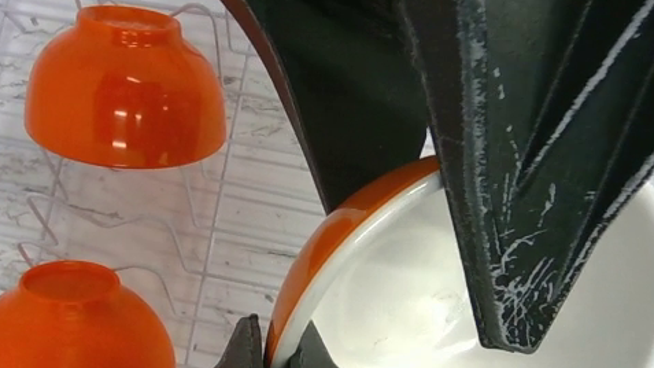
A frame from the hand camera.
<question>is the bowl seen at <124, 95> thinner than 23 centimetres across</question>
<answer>Yes</answer>
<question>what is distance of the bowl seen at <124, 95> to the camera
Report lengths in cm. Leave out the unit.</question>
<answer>26</answer>
